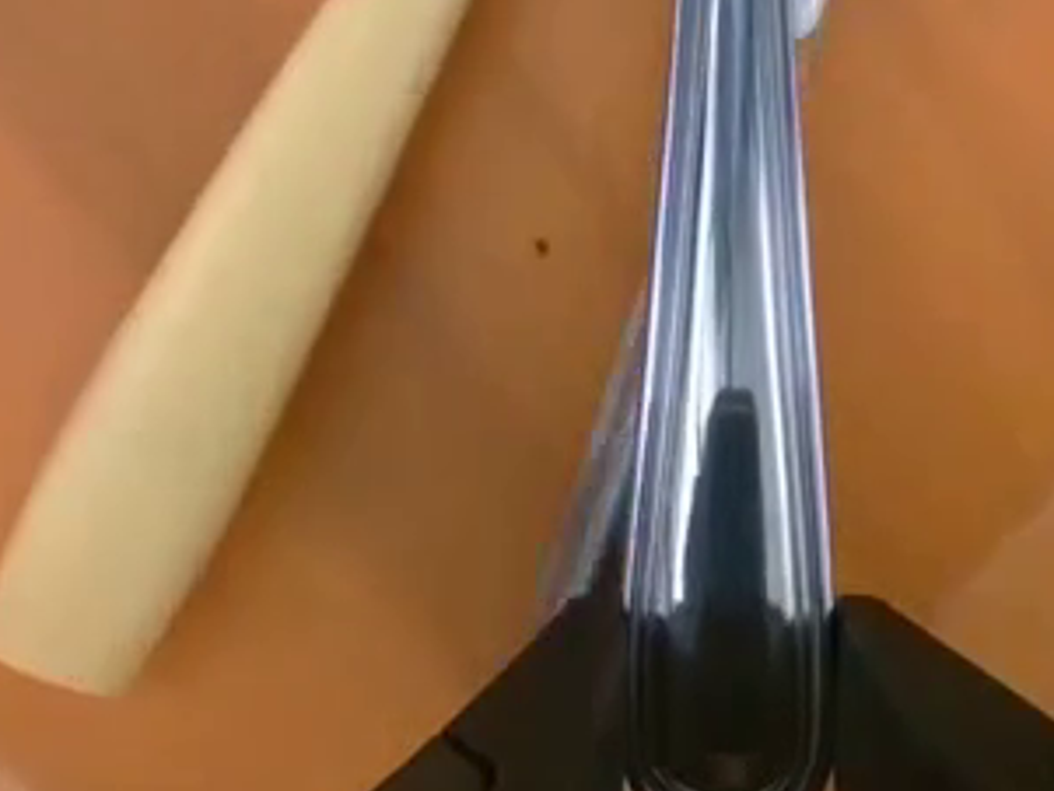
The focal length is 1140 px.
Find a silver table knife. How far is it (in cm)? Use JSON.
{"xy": [730, 232], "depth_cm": 10.9}
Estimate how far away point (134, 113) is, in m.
0.131
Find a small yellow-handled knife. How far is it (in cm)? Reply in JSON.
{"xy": [246, 341], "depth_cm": 12.1}
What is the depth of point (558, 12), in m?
0.132
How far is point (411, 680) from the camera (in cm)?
14.2
